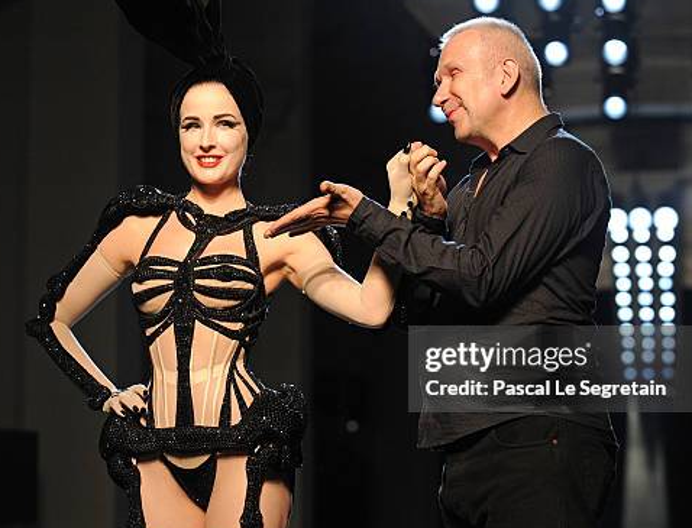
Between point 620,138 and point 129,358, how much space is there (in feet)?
11.0

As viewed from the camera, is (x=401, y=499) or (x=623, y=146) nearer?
(x=623, y=146)

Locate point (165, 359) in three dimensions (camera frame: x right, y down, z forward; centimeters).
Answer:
(-38, 20, 616)

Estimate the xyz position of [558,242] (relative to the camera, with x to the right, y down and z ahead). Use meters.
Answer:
(0.39, -0.04, 5.48)

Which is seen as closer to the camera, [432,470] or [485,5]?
[485,5]

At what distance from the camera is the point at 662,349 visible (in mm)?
12478

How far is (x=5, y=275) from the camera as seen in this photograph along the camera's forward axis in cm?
1184

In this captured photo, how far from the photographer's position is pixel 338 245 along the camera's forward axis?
253 inches

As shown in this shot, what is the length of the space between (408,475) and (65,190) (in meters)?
6.89

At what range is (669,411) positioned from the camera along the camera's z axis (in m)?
15.4

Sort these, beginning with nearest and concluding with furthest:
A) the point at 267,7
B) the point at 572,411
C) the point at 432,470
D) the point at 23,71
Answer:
the point at 572,411
the point at 23,71
the point at 267,7
the point at 432,470

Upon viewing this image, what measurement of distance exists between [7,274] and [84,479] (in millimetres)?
1049

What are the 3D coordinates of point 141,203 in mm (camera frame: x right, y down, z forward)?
(-444, -132, 6423)

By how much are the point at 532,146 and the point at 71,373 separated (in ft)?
4.38

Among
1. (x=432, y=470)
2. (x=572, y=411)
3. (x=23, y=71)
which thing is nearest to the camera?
(x=572, y=411)

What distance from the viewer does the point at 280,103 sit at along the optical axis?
13.7 meters

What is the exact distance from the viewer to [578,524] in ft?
17.6

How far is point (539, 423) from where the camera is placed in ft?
17.8

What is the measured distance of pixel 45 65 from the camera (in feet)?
38.1

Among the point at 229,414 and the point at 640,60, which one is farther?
the point at 640,60

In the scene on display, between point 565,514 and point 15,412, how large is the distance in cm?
654

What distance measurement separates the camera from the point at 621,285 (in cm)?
1334

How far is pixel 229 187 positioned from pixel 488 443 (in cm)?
114
